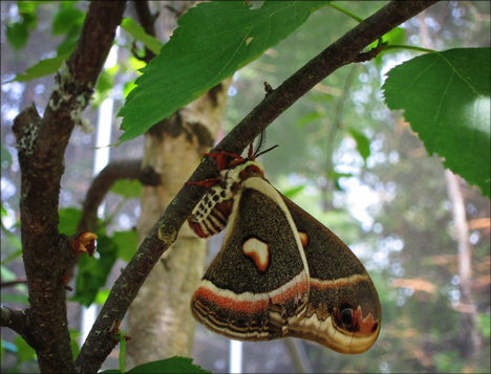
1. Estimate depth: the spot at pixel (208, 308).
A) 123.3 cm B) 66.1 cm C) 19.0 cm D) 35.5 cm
C) 19.0 cm
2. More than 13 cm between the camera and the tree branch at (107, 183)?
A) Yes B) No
A) Yes
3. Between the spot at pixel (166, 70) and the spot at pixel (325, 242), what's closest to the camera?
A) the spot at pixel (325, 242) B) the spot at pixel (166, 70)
B) the spot at pixel (166, 70)
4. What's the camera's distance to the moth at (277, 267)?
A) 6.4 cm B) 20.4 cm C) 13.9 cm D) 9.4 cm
B) 20.4 cm
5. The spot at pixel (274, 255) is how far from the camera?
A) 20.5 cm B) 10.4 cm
A) 20.5 cm
